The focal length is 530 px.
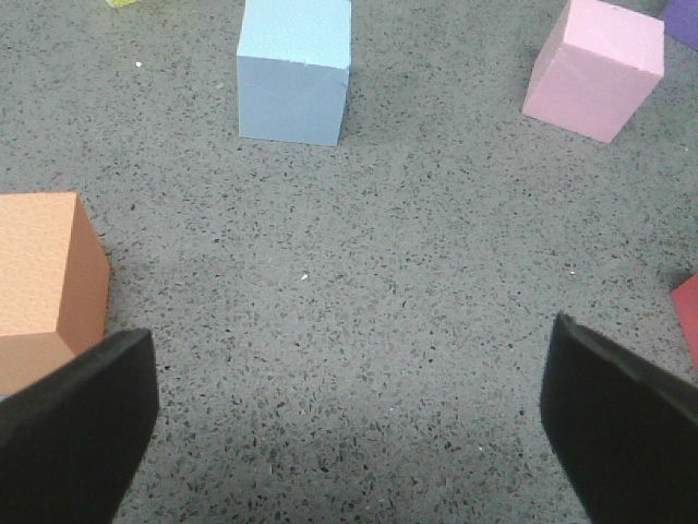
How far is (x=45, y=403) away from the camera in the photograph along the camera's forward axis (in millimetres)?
68

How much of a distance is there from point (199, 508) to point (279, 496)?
32mm

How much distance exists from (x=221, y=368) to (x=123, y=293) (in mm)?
62

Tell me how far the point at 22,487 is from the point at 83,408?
0.042 ft

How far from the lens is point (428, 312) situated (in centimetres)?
27.6

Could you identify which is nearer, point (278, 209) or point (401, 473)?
point (401, 473)

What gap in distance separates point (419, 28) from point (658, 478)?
1.267 feet

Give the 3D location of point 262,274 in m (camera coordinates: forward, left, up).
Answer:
(0.274, 0.045, -0.019)

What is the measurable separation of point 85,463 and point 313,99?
0.813 feet

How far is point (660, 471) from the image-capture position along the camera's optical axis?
2.76 inches

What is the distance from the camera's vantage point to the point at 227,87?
34.4 cm

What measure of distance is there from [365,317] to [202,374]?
82 mm

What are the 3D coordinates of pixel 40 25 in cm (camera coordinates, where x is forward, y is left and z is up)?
(34.9, 20.0, 13.7)

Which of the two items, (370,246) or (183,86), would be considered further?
(183,86)

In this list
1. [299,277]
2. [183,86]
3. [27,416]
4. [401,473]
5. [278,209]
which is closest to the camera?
[27,416]

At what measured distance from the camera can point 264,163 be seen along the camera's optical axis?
1.033 feet

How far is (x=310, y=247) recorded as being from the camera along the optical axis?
0.29 meters

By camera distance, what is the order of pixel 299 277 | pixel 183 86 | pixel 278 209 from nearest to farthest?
pixel 299 277 → pixel 278 209 → pixel 183 86

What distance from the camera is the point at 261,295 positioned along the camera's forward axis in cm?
26.8

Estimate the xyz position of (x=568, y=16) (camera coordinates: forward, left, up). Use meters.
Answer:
(0.336, -0.136, 0.137)

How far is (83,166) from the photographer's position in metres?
0.29

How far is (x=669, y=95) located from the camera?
0.41 m

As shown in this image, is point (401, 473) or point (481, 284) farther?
point (481, 284)
